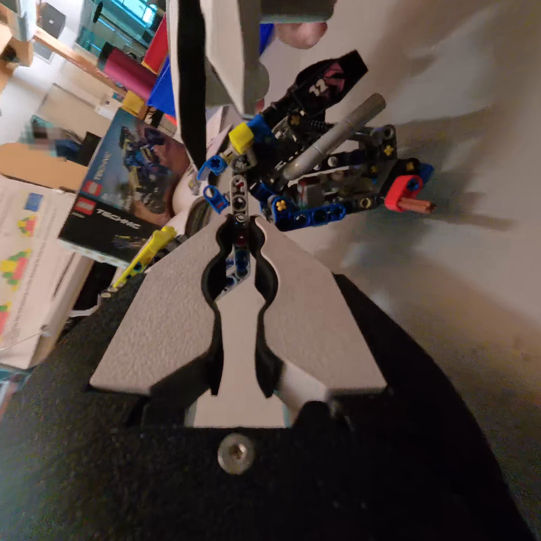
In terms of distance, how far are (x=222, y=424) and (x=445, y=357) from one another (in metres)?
0.15

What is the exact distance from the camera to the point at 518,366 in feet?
0.37

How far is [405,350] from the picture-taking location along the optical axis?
0.08 metres

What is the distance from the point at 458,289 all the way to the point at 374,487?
4.14 inches

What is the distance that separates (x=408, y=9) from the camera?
215 millimetres

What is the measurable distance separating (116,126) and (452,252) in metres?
0.49

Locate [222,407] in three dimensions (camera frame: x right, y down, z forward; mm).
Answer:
(-37, 97, 219)

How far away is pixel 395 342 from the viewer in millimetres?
80

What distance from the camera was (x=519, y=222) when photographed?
4.93 inches

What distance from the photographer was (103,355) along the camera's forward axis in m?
0.07

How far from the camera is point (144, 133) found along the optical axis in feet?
1.51

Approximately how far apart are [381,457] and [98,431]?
2.01 inches

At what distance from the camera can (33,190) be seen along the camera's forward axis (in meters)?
0.45

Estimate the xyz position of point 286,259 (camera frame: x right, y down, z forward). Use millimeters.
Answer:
(5, -4, 104)

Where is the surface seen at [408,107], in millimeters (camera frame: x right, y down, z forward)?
(82, -100, 184)

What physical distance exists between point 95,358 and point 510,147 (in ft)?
0.57

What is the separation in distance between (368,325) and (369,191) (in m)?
0.08

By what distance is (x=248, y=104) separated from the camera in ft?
0.35
